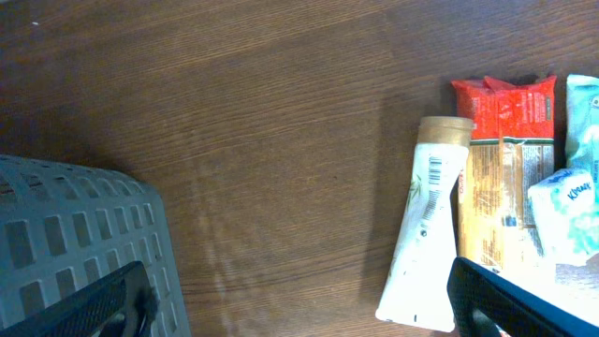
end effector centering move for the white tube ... Right 11.7 cm and down 18.7 cm
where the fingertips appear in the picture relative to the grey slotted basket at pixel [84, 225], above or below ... Below
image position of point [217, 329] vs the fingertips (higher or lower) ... Lower
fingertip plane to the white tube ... 14.6 cm
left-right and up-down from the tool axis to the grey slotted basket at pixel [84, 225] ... Left 15.7 cm and down 6.1 cm
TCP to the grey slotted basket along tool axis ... 10.8 cm
